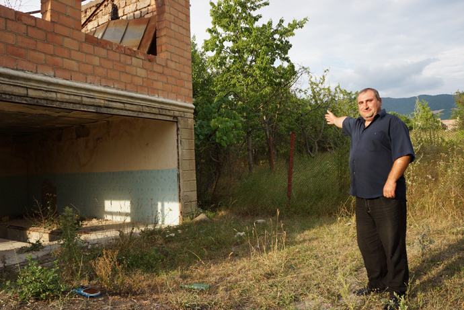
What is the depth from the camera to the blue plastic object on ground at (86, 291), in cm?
314.3
